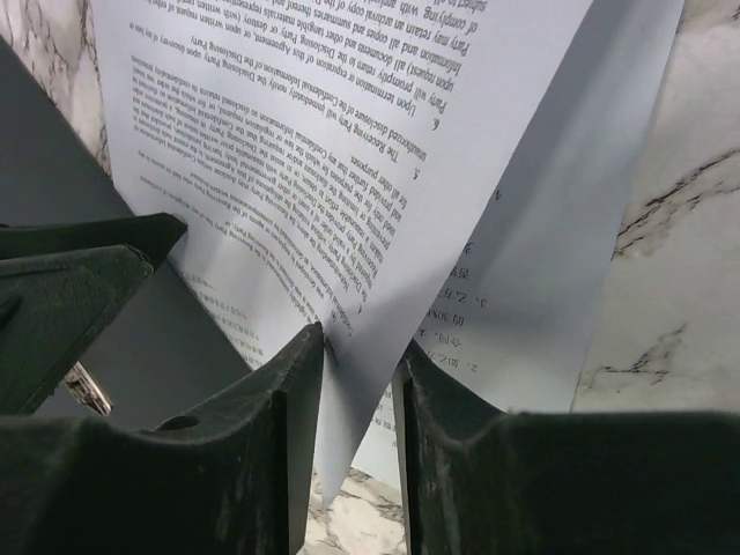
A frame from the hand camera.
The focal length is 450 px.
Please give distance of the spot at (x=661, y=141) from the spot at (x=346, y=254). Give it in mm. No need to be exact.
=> 97
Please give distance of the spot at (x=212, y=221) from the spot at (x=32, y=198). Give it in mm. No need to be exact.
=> 185
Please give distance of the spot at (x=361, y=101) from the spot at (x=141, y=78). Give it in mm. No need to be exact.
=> 117
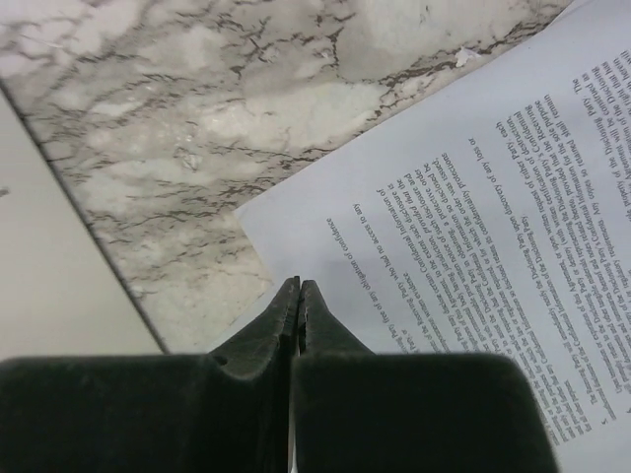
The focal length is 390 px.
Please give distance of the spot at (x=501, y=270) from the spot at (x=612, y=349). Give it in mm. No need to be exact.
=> 72
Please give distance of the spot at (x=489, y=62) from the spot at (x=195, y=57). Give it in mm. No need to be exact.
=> 121
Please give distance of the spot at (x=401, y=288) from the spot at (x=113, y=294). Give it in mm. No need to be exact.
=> 134
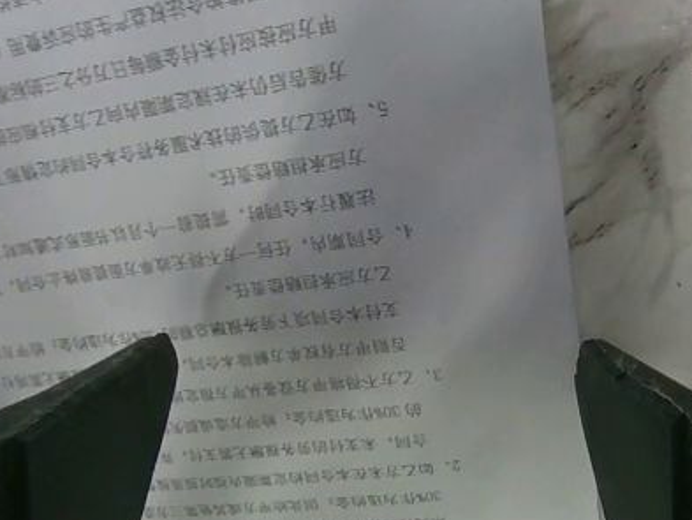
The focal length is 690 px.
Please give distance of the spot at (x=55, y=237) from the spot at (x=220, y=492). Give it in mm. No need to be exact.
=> 78
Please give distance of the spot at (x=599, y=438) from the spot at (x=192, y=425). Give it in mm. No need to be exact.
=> 102
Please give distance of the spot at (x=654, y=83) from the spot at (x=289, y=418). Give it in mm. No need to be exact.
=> 112
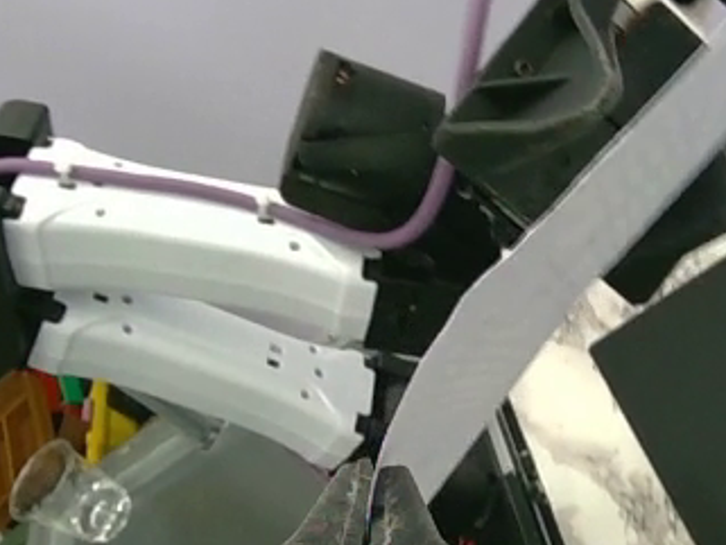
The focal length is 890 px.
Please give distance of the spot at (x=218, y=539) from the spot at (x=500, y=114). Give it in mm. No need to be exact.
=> 617
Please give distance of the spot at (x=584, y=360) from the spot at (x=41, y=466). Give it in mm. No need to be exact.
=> 566
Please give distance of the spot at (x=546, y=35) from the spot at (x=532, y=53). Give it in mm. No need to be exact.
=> 8
